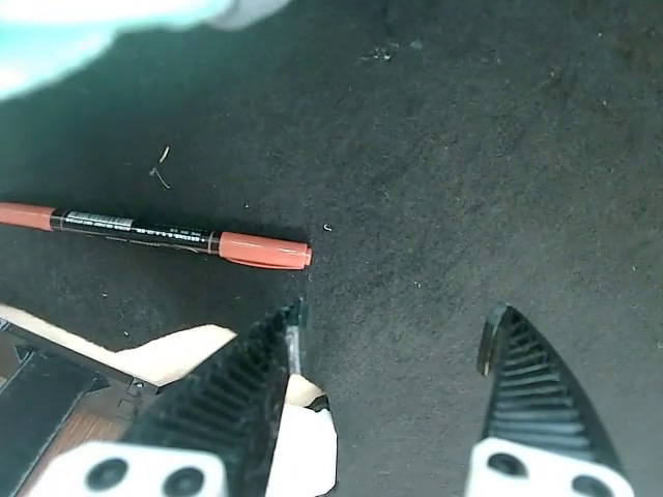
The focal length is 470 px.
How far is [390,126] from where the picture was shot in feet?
0.627

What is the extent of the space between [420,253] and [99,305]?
0.163 m

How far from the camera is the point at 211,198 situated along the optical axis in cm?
20.8

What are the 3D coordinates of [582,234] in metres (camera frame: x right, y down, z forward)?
(0.108, -0.006, 0.211)

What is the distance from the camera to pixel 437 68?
17.9cm

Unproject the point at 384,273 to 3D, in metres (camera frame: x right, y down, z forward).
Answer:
(0.020, 0.012, 0.224)

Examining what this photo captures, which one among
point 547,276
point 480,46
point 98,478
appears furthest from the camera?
point 547,276

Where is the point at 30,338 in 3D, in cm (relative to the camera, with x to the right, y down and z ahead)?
(-16.3, 4.7, 24.4)

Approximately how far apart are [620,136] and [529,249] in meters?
0.059

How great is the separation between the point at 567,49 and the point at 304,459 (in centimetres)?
24.2

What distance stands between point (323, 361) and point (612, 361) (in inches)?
5.95

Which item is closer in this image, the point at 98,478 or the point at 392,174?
the point at 98,478

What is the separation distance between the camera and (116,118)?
192mm

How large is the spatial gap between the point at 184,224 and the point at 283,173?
5.3 cm

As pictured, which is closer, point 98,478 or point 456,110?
point 98,478

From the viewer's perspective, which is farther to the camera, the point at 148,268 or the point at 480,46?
the point at 148,268

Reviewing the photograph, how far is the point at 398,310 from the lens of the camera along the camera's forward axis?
234mm

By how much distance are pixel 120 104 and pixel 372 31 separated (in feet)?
0.341

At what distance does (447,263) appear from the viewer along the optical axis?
221 mm

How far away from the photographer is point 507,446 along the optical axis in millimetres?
78

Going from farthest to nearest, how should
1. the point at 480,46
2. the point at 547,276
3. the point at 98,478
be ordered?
the point at 547,276 > the point at 480,46 > the point at 98,478

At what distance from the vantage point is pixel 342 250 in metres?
0.219

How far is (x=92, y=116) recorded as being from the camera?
0.191 meters
